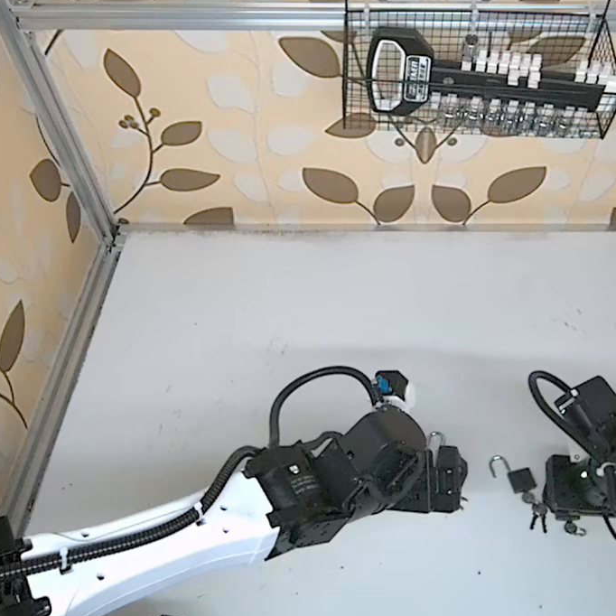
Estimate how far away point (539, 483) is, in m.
0.914
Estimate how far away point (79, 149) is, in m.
1.133
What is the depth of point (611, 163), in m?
1.153
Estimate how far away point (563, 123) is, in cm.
89.4
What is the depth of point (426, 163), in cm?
115.2
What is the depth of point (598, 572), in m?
0.852
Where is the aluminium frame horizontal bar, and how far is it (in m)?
(30, 15), 0.929 m
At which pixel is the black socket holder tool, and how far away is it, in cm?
(514, 90), 83.6 cm
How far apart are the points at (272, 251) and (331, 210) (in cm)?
13.3
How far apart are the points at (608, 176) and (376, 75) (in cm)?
52.2
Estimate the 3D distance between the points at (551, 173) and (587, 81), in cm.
34.1
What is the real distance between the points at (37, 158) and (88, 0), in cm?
27.3
